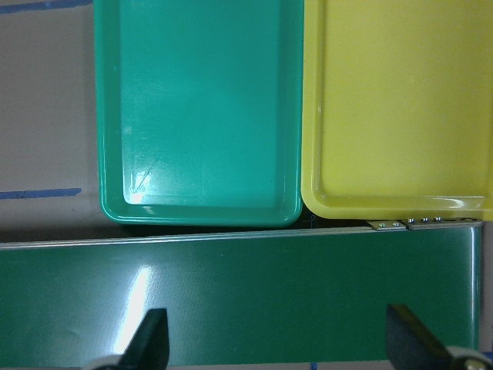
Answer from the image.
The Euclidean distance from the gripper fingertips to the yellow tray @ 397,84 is 37 centimetres.
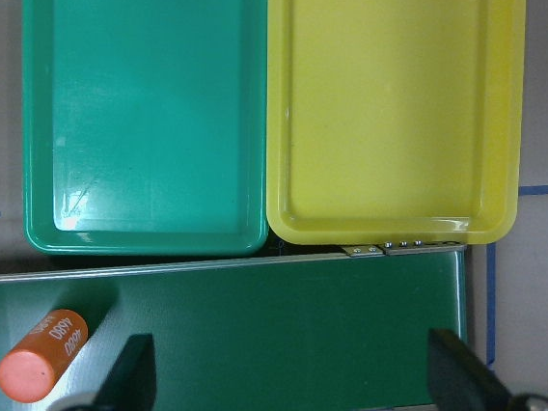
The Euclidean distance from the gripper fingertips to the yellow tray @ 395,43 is 41 centimetres.
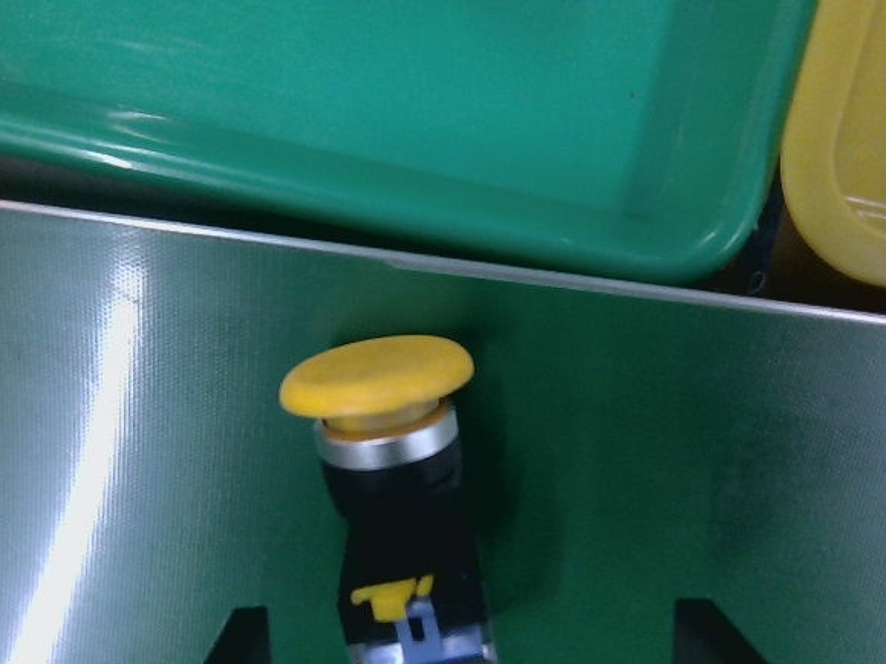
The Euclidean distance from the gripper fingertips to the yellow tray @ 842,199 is 15 centimetres.
